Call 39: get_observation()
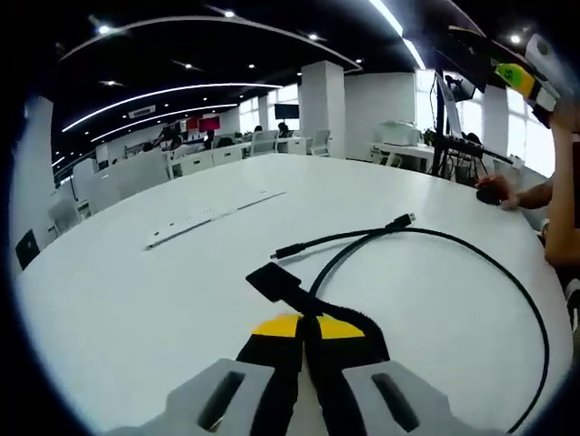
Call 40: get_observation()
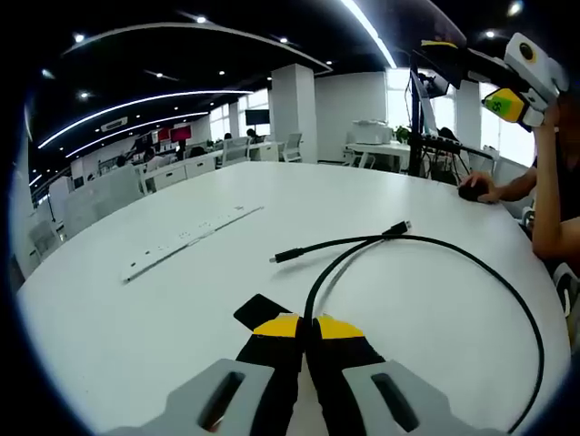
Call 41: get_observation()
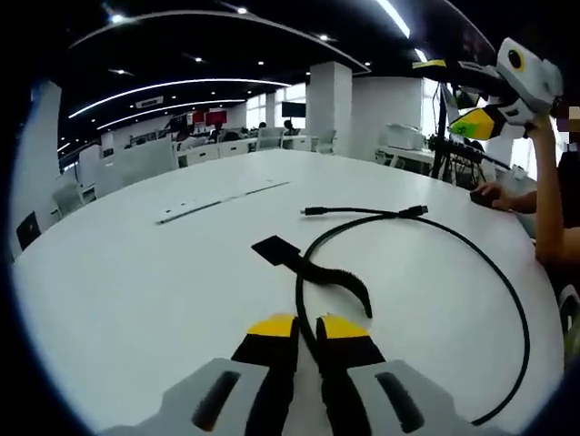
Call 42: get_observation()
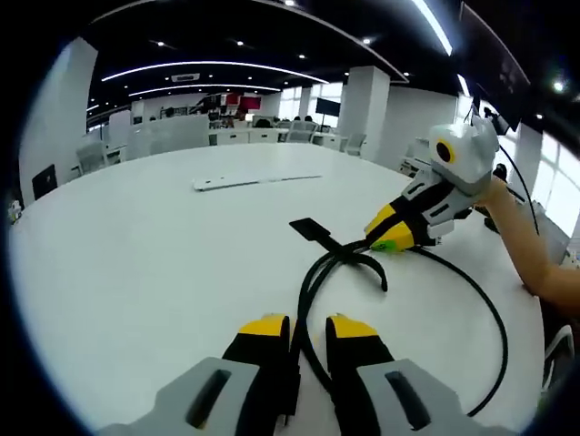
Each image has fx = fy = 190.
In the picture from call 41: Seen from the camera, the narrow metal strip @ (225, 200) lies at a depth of 341mm.
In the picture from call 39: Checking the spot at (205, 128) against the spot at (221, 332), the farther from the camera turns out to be the spot at (205, 128).
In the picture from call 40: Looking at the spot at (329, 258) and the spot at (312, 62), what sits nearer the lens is the spot at (329, 258).
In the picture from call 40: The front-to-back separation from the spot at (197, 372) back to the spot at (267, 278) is 98mm.
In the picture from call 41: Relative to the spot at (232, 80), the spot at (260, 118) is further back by 1986mm.
